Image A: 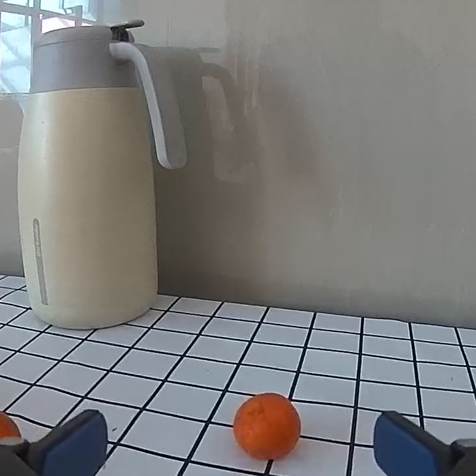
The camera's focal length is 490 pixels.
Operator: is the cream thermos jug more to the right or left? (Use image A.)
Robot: left
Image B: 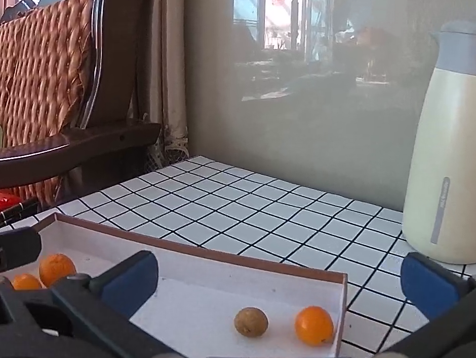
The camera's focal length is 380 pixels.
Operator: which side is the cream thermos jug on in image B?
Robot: right
